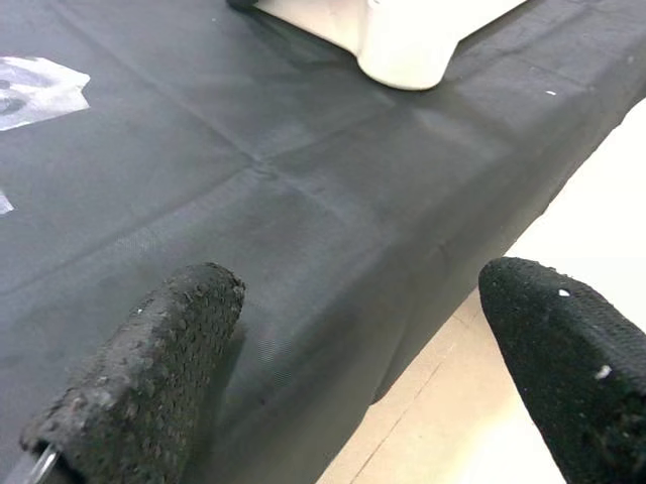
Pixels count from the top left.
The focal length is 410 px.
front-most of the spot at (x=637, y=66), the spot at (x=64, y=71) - The spot at (x=64, y=71)
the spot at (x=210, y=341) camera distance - 0.082 m
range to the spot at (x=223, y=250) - 0.147 m
